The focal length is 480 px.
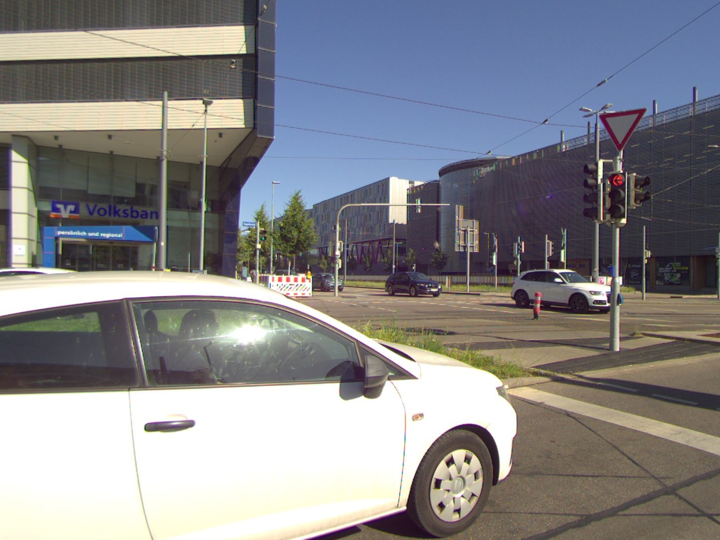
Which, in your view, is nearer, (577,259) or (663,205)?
(663,205)

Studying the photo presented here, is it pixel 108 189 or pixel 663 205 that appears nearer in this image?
pixel 108 189

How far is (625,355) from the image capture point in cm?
793

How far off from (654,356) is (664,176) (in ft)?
220

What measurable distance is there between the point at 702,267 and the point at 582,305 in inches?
2147

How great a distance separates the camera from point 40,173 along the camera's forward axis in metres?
30.0

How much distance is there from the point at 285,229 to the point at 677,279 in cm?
5408

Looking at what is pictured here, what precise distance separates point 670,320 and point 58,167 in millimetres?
32702

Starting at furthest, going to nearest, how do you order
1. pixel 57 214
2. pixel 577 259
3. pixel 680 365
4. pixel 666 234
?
pixel 577 259 → pixel 666 234 → pixel 57 214 → pixel 680 365

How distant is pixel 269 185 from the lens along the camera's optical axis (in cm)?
4072

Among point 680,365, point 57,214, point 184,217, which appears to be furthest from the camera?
point 184,217

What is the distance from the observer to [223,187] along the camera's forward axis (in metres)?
31.5

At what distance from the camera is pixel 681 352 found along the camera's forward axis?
8.20m

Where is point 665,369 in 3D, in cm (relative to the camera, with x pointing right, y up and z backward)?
(448, -141, -688)

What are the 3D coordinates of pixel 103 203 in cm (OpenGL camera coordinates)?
(-1613, 406, -3127)

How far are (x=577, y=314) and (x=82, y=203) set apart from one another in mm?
29349

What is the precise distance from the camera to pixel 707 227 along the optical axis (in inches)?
2287

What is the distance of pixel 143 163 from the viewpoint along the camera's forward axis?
32.5 meters

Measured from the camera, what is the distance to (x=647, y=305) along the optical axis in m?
20.3

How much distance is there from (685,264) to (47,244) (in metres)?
68.3

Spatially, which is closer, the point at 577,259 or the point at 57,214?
the point at 57,214

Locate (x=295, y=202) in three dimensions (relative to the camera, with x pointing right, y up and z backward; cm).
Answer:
(-481, 485, -3641)

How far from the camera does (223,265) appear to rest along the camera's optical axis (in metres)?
34.3
